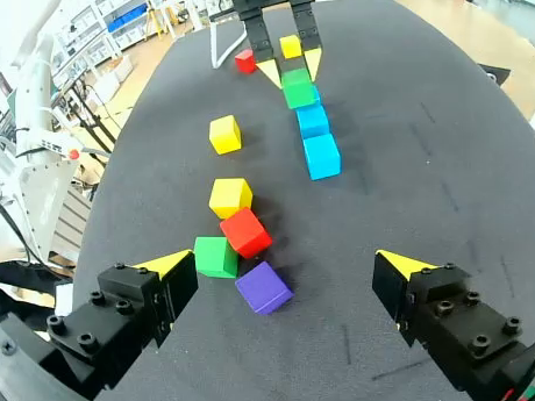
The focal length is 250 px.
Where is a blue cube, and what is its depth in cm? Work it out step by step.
Location: (321, 148)
Opposite edges: (317, 136), (327, 175)
Size in the image = √((327 - 317)² + (175 - 136)²) = 40 px
Physical size ≈ 4.0 cm
Depth = focal length · physical size / size in the image = 250 · 4.0 / 40 = 25.0 cm
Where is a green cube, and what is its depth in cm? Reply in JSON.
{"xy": [214, 255], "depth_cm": 18.4}
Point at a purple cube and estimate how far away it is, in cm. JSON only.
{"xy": [261, 287], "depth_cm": 16.3}
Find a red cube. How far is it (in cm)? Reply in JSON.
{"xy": [248, 237], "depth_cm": 19.0}
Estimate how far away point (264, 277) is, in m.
0.168
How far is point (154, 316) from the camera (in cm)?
6.2
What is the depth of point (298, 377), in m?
0.140
